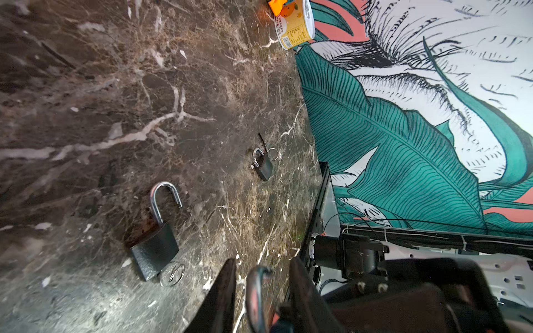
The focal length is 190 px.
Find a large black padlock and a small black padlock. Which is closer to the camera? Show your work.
Large black padlock: at (154, 251), depth ~ 14.2 cm
Small black padlock: at (261, 160), depth ~ 29.0 cm
Depths: 14.2 < 29.0
Answer: large black padlock
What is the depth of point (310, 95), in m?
0.589
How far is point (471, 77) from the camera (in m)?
0.416
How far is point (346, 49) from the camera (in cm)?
49.4
